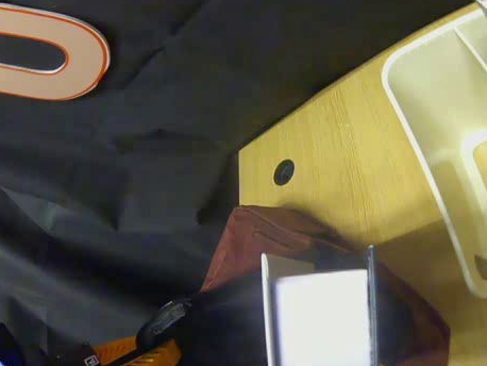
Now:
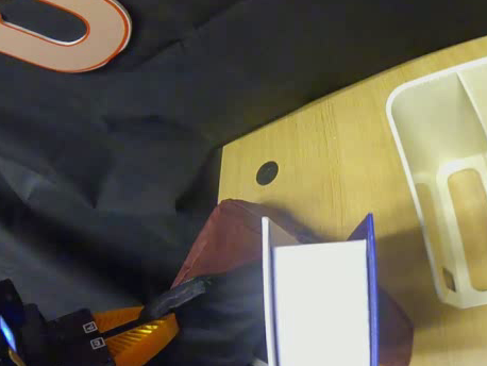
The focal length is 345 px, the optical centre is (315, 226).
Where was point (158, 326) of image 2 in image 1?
[160, 353]
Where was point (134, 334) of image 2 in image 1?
[137, 364]
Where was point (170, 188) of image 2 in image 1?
[190, 201]
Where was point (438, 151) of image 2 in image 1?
[457, 122]
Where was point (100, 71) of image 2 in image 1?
[93, 94]
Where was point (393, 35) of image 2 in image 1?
[385, 7]
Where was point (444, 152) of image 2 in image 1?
[464, 122]
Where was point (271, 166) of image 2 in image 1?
[287, 164]
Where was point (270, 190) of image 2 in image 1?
[289, 191]
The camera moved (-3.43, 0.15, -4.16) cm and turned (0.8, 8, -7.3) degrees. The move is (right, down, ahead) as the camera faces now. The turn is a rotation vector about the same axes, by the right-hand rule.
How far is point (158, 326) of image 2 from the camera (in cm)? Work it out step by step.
Same point in image 1: (160, 353)
Lens distortion: too large to triangulate
Estimated depth ≈ 23.8 cm
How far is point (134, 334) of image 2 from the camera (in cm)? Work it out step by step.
Same point in image 1: (137, 364)
Lens distortion: too large to triangulate
Estimated depth ≈ 22.7 cm
